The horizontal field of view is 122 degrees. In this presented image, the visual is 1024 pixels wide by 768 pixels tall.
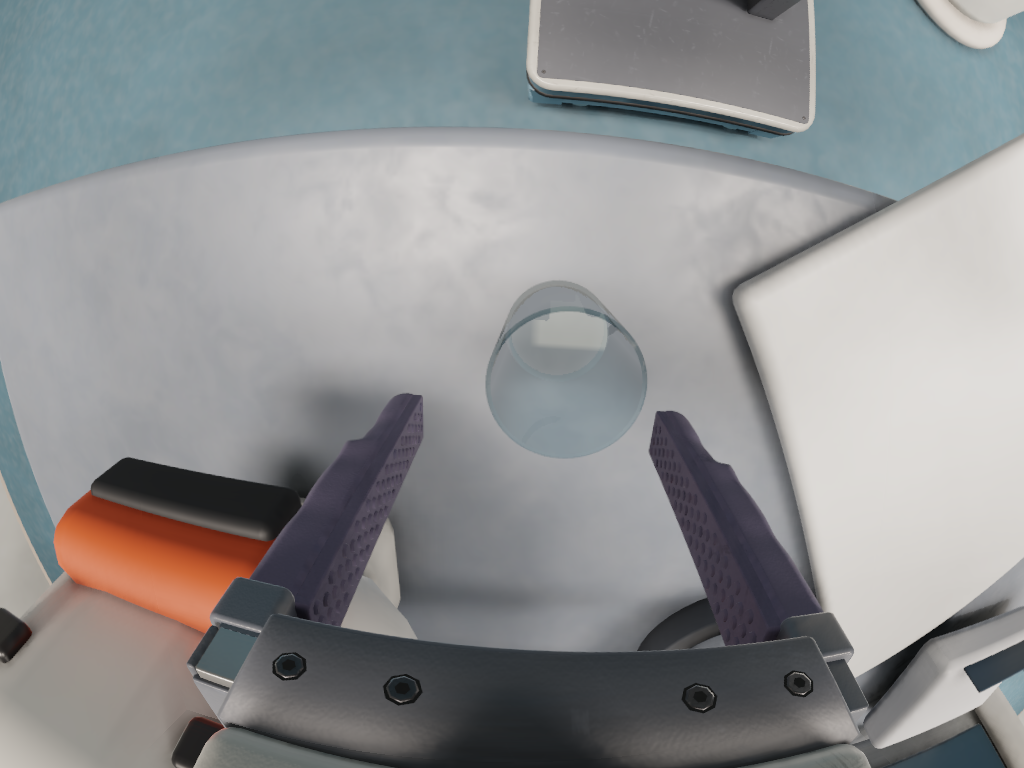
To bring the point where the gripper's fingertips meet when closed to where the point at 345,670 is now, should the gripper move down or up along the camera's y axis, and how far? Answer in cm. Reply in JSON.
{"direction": "down", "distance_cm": 2.2}

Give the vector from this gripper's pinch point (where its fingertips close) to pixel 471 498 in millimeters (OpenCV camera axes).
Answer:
(-37, 64, 154)

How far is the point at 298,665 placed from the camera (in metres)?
0.050

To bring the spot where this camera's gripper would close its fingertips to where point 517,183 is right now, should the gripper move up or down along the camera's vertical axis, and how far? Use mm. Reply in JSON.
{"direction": "up", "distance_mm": 124}

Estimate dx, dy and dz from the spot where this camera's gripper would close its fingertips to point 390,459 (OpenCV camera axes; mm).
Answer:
(-42, 6, -41)

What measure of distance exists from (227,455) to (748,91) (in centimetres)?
94.5

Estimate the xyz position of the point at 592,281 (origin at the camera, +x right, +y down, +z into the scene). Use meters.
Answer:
(0.046, -0.058, 0.266)

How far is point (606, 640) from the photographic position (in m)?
0.370

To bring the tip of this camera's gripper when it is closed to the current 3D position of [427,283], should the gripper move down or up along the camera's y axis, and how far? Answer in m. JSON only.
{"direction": "up", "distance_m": 0.072}

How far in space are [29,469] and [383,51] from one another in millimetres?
2326

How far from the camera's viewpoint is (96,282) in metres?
0.276

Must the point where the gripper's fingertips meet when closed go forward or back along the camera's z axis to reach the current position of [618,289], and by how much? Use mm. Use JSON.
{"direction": "forward", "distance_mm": 99}

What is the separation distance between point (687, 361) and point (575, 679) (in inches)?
9.95

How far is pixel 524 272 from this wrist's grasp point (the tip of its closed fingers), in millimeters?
125

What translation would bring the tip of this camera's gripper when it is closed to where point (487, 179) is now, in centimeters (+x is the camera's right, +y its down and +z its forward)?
(-2.3, -12.6, 8.1)

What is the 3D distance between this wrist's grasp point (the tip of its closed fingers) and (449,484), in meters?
0.168

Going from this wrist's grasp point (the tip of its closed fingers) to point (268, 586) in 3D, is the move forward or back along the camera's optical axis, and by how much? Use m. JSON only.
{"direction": "back", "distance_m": 0.096}

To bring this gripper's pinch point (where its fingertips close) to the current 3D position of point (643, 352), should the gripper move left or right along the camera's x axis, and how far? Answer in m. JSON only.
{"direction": "right", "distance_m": 0.069}

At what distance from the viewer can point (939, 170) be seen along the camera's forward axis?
0.864 meters

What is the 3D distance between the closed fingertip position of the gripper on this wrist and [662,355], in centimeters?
14.1
